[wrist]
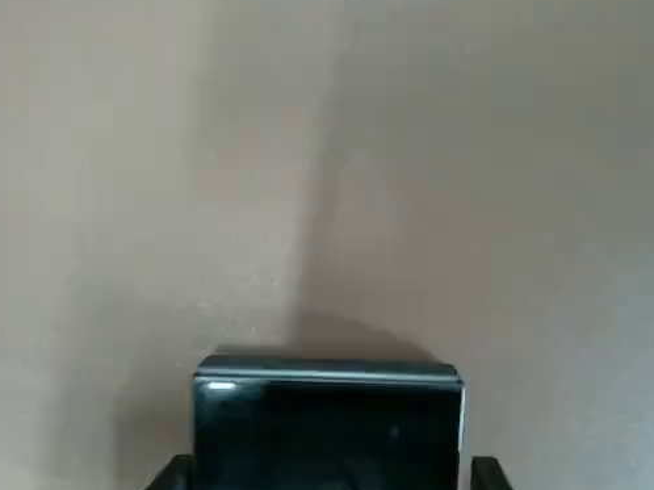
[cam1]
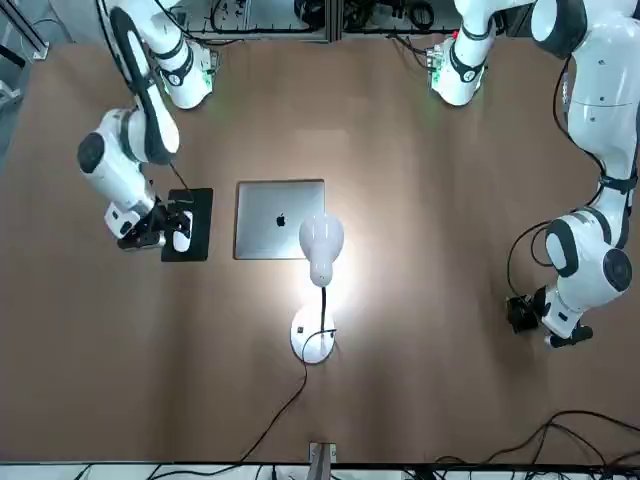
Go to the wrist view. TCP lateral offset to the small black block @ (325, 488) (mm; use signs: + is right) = -3
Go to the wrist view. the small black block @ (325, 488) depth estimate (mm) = 136
